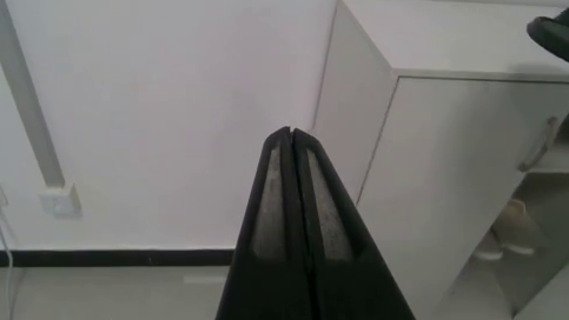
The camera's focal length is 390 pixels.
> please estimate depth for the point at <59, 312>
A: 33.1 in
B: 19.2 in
A
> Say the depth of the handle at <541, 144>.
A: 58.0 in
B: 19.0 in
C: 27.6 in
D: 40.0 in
B
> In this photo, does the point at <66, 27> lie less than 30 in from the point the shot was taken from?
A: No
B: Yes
B
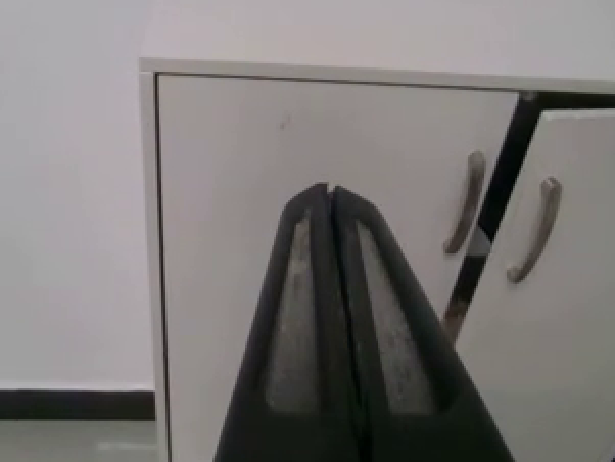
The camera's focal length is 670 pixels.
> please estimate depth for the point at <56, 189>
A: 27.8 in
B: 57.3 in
A
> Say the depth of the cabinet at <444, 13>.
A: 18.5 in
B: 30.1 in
A
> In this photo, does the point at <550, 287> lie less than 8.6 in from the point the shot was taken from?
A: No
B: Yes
A
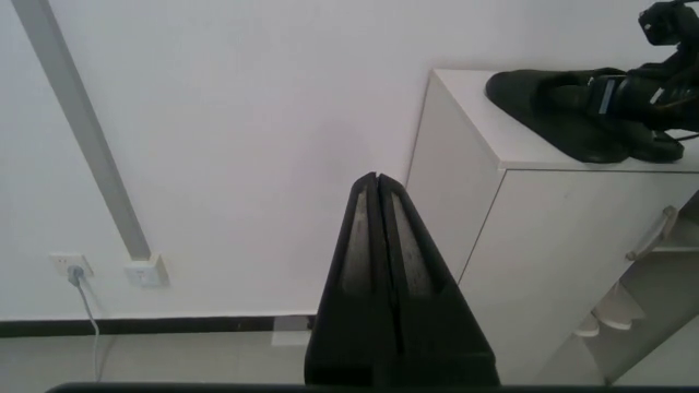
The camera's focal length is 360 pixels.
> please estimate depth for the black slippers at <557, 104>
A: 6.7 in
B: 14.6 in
B
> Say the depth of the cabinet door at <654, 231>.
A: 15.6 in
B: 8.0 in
A
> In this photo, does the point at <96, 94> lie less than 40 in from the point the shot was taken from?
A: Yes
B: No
A
